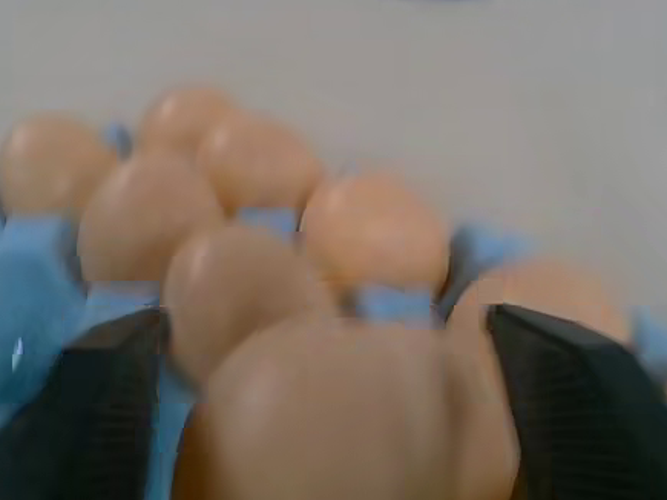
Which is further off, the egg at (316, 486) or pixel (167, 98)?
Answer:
Pixel (167, 98) is farther.
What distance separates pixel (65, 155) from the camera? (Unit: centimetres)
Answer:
Around 19.5 centimetres.
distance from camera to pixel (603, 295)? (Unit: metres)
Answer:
The camera is 0.156 metres from pixel (603, 295).
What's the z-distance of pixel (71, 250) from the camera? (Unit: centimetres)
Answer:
Roughly 17.4 centimetres from the viewpoint.
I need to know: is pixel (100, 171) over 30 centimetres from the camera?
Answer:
no
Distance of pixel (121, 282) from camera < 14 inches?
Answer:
yes
